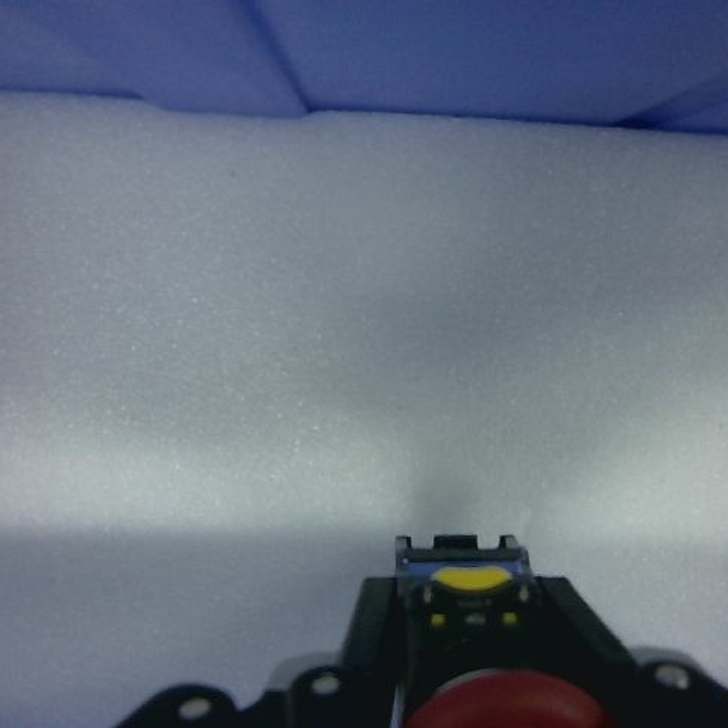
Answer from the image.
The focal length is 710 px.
Which side of the white foam is its far side from the gripper, right or left, as the camera sees it?
A: left B: right
Answer:
A: left
To widen the gap between the white foam and the yellow button @ <457, 577>, which way in the picture should the white foam be slid, right or left?
A: right B: left
Answer:
B: left
Treated as a south-up map, would the white foam lie to the south of the yellow button @ <457, 577>?
A: no B: yes
Answer:
B: yes
